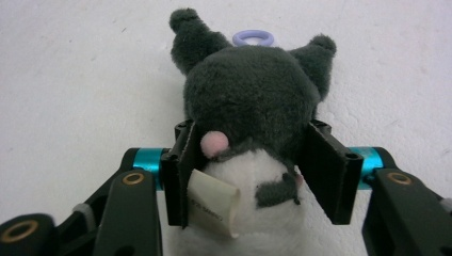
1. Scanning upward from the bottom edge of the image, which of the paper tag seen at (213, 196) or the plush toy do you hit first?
the paper tag
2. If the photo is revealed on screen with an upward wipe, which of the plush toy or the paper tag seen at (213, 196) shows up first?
the paper tag
